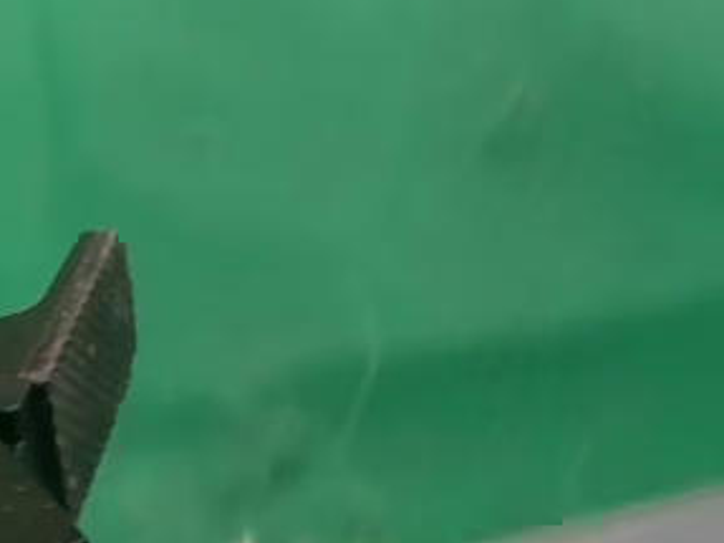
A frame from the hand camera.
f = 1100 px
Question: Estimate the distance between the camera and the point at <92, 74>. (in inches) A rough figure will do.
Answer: roughly 12 in

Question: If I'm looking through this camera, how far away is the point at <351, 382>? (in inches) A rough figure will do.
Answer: roughly 11 in

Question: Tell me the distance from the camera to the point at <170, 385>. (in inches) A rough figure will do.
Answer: roughly 11 in

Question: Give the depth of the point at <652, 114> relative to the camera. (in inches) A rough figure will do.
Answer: roughly 13 in

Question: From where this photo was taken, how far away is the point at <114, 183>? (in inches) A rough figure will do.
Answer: roughly 12 in

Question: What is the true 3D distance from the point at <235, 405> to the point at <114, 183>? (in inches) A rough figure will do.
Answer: roughly 3 in

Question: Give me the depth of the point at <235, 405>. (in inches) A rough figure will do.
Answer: roughly 11 in

